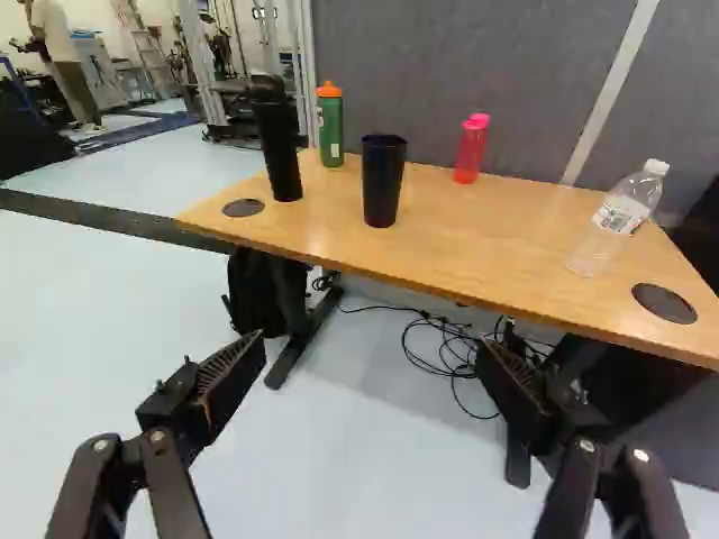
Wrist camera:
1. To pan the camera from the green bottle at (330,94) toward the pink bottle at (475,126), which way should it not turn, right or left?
left
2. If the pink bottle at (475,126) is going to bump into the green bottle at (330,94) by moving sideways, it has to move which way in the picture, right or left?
left
